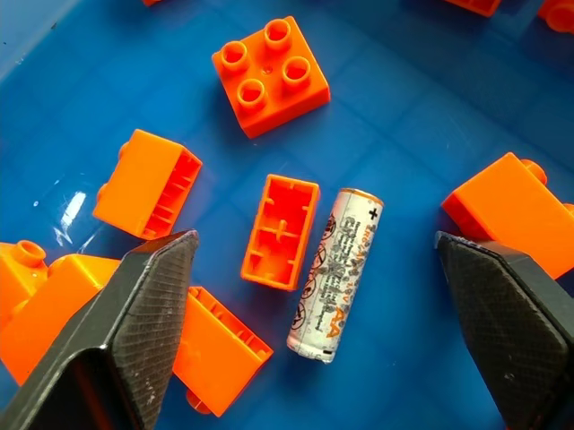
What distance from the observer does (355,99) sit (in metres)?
0.12

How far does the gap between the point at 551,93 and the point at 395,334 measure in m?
0.09

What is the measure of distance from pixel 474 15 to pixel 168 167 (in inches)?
4.54

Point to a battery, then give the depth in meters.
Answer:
(337, 272), 0.094 meters

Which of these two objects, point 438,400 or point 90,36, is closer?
point 438,400

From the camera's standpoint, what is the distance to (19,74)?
0.15 metres

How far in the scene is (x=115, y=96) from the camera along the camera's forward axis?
0.14m

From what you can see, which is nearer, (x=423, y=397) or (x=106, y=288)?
(x=106, y=288)

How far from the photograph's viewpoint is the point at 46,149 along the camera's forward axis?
0.14 meters

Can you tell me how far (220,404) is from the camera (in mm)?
91

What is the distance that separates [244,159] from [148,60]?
58mm

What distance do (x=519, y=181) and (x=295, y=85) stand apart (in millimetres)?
69

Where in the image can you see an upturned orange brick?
(280, 232)

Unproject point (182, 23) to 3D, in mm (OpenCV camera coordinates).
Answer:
(-40, -76, 139)

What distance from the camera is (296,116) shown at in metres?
0.12

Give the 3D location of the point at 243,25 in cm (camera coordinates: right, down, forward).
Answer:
(-1.5, -7.3, 13.5)

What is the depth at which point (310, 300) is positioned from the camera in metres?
0.09

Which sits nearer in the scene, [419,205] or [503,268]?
[503,268]

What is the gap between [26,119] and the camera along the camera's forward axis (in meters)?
0.14
